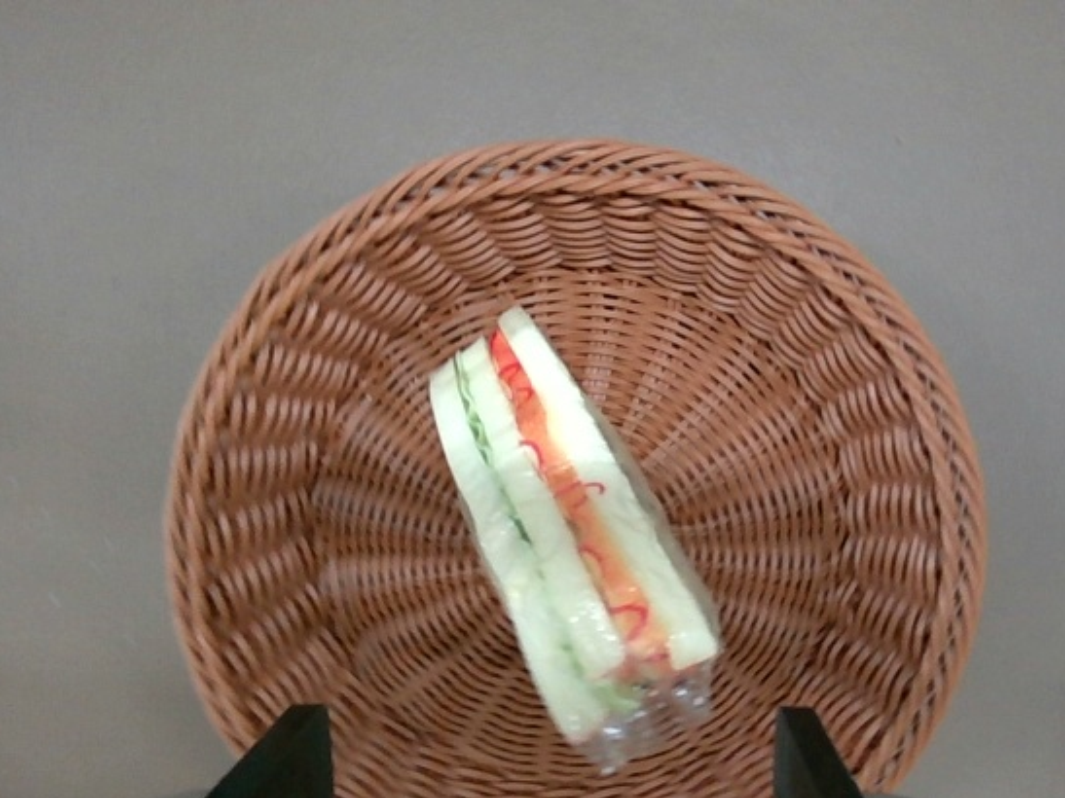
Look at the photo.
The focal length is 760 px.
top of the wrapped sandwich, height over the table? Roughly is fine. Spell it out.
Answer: Thirteen centimetres
